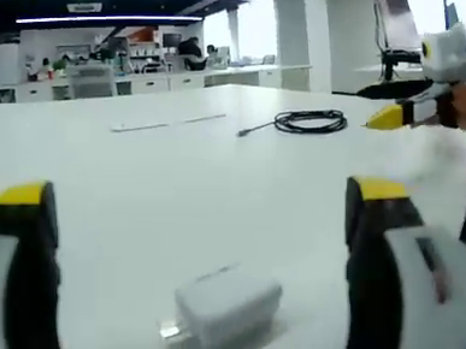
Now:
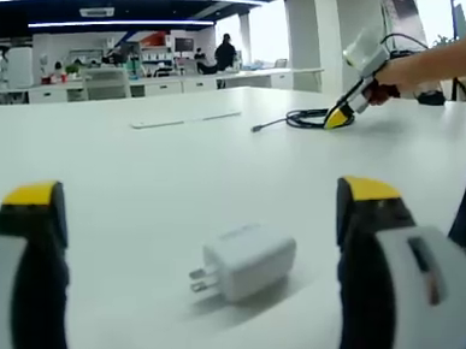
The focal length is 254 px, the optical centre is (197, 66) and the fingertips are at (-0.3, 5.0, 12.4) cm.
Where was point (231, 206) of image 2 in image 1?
[218, 218]
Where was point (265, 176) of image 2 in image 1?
[254, 184]
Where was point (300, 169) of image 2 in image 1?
[291, 176]
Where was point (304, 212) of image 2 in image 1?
[296, 225]
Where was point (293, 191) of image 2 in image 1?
[284, 202]
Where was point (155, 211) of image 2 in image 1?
[139, 220]
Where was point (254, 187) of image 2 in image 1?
[242, 196]
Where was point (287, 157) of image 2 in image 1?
[276, 163]
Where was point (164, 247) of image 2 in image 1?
[149, 261]
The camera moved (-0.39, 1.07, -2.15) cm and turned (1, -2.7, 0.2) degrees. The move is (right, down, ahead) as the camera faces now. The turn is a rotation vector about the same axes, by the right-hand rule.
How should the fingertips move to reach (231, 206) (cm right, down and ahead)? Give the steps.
Same point in image 1: (218, 218)
Lens distortion: too large to triangulate
Depth ≈ 21.9 cm
Right of the camera ≈ 3.3 cm
Down from the camera ≈ 13.6 cm
From the fingertips = (right, down, depth) − fingertips = (3.3, 13.6, 21.9) − (-0.3, 5.0, 12.4) = (3.6, 8.6, 9.5) cm
Between the fingers? no
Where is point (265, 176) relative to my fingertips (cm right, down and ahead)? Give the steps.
Same point in image 1: (254, 184)
Lens distortion: too large to triangulate
Depth ≈ 28.0 cm
Right of the camera ≈ 8.2 cm
Down from the camera ≈ 13.3 cm
From the fingertips = (right, down, depth) − fingertips = (8.2, 13.3, 28.0) − (-0.3, 5.0, 12.4) = (8.5, 8.3, 15.6) cm
Between the fingers? no
